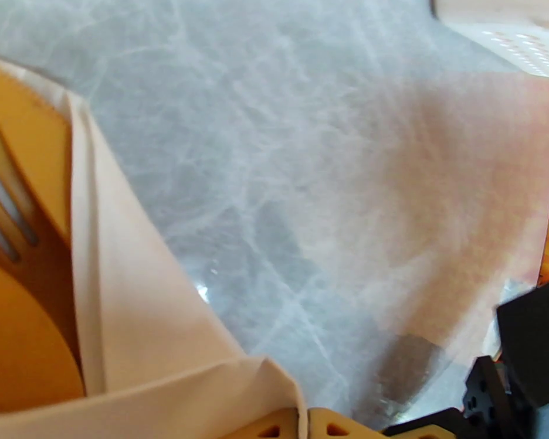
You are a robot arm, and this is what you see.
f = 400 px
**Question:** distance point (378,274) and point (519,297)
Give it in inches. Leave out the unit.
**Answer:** 2.1

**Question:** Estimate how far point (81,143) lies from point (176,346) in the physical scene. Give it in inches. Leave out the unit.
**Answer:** 1.6

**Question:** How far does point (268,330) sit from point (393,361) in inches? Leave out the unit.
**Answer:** 3.7

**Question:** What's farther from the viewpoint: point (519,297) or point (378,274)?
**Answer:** point (378,274)

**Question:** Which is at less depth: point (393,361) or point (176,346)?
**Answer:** point (176,346)

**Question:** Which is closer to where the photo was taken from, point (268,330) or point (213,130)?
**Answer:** point (213,130)

